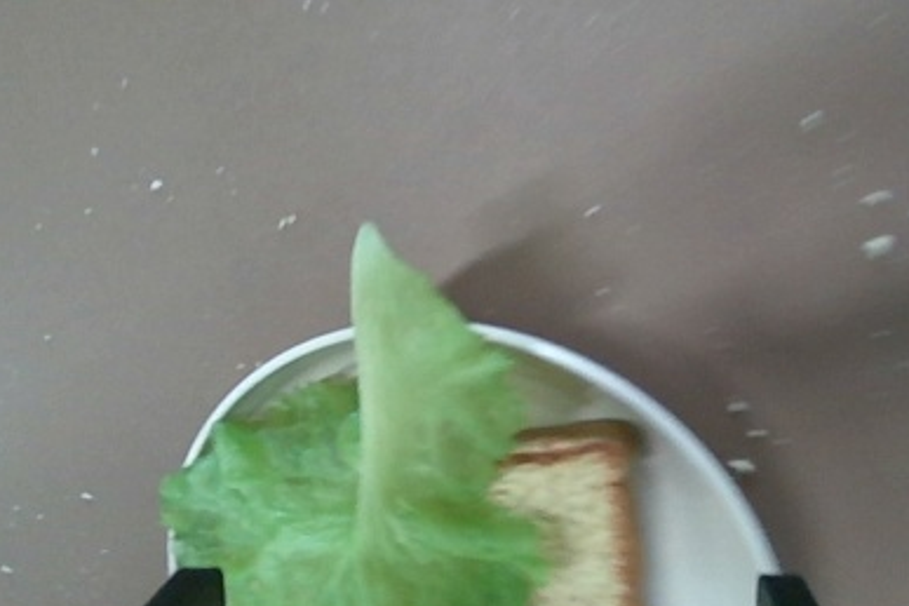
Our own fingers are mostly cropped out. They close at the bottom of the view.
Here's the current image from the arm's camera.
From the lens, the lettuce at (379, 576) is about 10.1 in away.
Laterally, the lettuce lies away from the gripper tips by 1.6 in left.
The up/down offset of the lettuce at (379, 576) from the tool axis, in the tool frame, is 1.6 in down.
